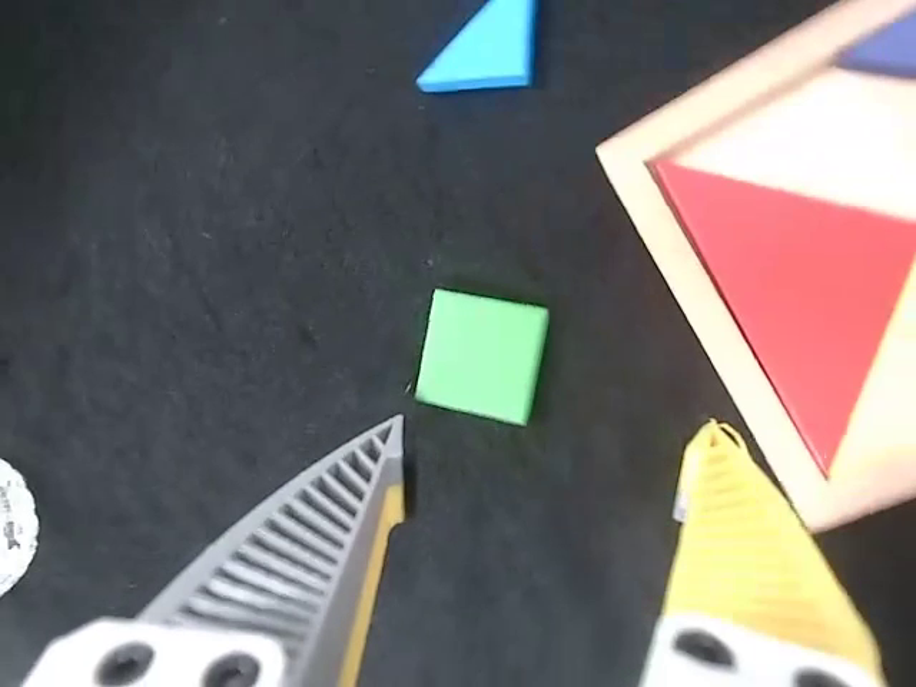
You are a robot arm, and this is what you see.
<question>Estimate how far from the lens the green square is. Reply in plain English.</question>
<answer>As far as I can tell, the green square is 0.194 meters from the camera.</answer>
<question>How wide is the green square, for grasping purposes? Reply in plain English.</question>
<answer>Width-wise, the green square comes in at 0.036 meters.</answer>
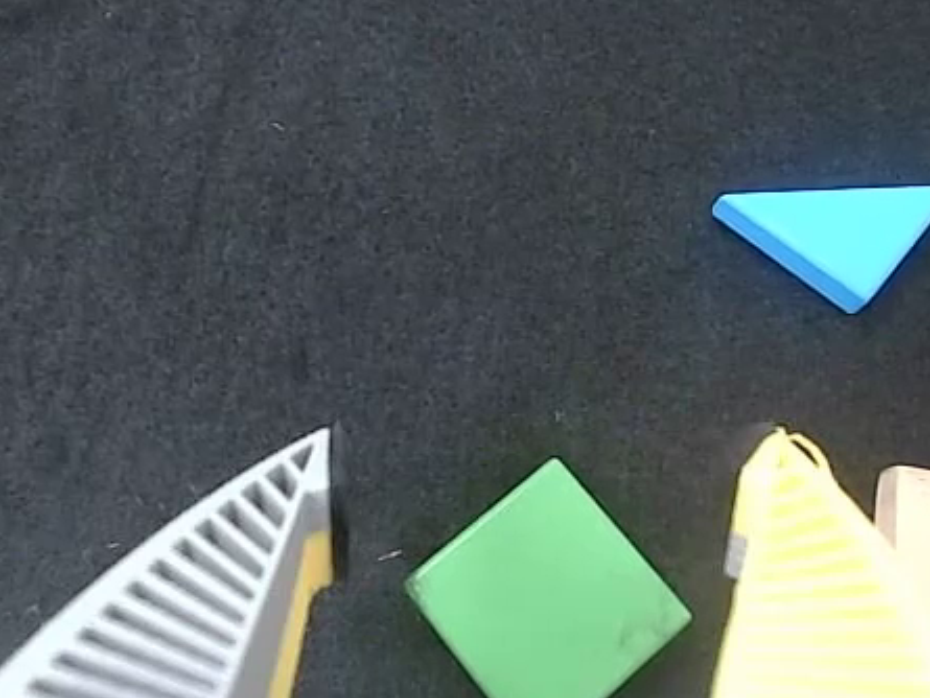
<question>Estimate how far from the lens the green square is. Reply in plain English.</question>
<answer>As far as I can tell, the green square is 0.161 meters from the camera.</answer>
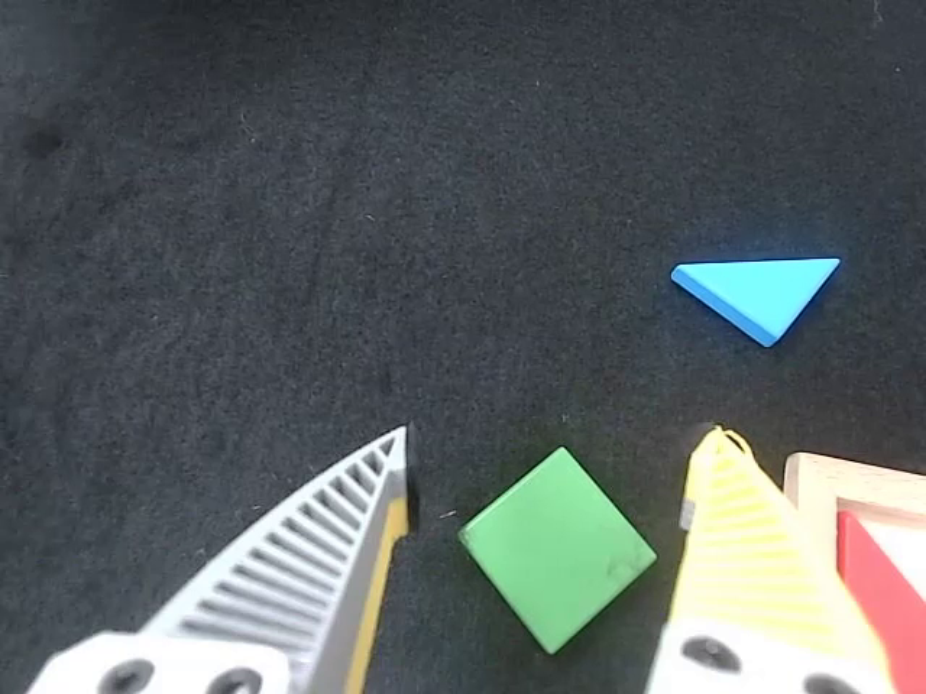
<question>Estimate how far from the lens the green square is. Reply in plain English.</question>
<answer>As far as I can tell, the green square is 0.161 meters from the camera.</answer>
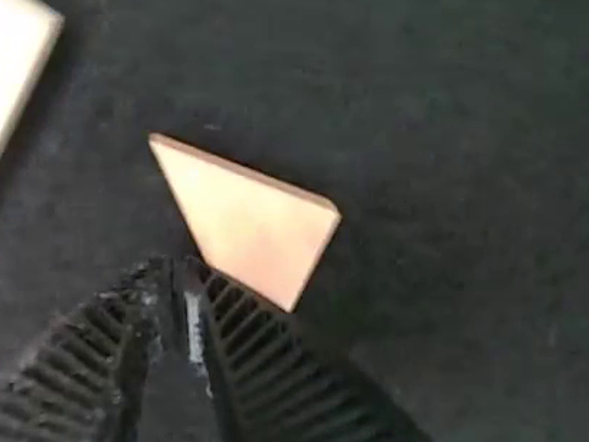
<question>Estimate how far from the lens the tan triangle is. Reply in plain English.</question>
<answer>As far as I can tell, the tan triangle is 0.115 meters from the camera.</answer>
